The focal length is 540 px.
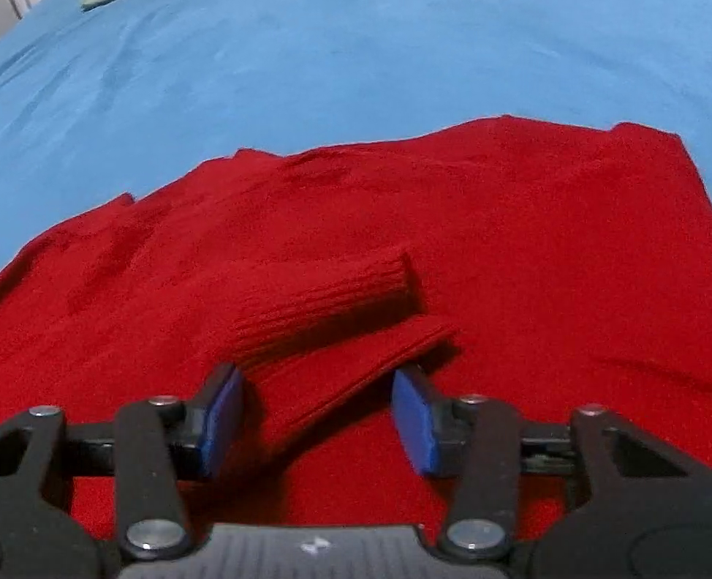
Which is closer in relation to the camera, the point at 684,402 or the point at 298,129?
the point at 684,402

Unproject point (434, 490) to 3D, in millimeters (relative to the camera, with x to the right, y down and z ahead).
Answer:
(19, 48, 123)

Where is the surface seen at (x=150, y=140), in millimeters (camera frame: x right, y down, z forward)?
(-127, -92, 313)

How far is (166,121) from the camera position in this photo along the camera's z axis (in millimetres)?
328

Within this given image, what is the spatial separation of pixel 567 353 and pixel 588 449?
58 millimetres

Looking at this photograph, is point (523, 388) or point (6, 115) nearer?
point (523, 388)

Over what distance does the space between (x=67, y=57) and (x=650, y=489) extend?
69.2 cm

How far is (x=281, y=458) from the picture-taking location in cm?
13.6

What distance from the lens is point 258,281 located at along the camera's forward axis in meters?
0.156

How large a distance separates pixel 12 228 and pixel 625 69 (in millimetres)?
363

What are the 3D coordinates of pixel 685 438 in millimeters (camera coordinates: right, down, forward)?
(80, 36, 112)

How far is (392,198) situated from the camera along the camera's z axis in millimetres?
193

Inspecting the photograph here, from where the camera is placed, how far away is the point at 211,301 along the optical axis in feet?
0.519

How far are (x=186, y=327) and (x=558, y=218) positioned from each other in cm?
12.1

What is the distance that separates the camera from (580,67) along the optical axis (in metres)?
0.255

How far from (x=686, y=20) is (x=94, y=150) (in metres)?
0.396

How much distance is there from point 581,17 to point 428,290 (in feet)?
0.810

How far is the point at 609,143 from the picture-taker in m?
0.186

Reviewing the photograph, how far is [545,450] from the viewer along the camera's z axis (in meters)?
0.091

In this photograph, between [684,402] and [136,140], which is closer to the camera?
[684,402]

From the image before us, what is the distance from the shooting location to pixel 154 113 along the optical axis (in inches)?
13.51

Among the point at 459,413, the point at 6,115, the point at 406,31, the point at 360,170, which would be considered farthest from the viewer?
the point at 6,115

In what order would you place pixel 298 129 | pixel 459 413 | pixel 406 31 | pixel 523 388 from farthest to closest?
pixel 406 31
pixel 298 129
pixel 523 388
pixel 459 413
